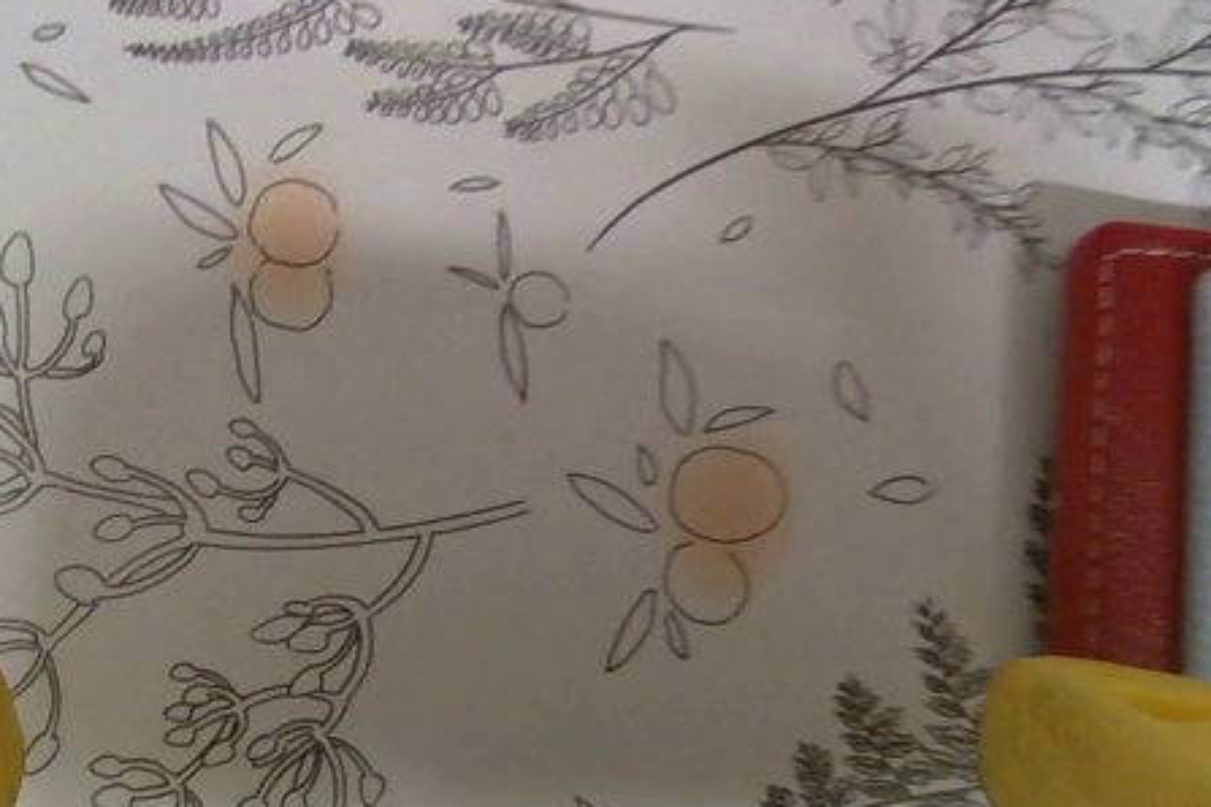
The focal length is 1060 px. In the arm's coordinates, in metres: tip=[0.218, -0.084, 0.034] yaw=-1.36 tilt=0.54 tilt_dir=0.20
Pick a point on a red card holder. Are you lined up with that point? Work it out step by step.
Red card holder: at (1114, 605)
Spot straight below the gripper: (536, 643)
Error right in the picture ≈ 0.063 m
Error up in the picture ≈ 0.004 m
Picture right, in the arm's axes = (cos(yaw), sin(yaw)) = (cos(-1.36), sin(-1.36)) = (0.209, -0.978)
Picture up, in the arm's axes = (-sin(yaw), cos(yaw)) = (0.978, 0.209)
Move = error right * picture right + error up * picture up = 0.063 * (0.209, -0.978) + 0.004 * (0.978, 0.209) = (0.017, -0.061) m
Target = tip + move = (0.218, -0.084) + (0.017, -0.061) = (0.235, -0.145) m
Length of the move = sqrt(0.017^2 + (-0.061)^2) = 0.063 m
Lined up (within 0.02 m)? 0.063 >= 0.02, so no
